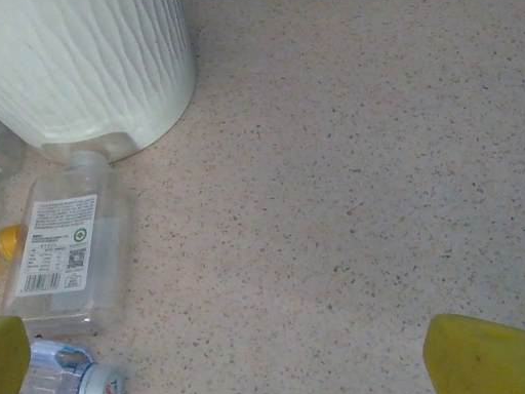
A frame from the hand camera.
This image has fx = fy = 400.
Is the gripper's horizontal pixel coordinate smaller or larger than the white cap at (101, 390)'s, when x is measured from the right edge of the camera image?
a) larger
b) smaller
b)
Hand placement for shoving the white cap at (101, 390) away from the gripper: right or left side of it, from the camera's view?
a) left
b) right
b)
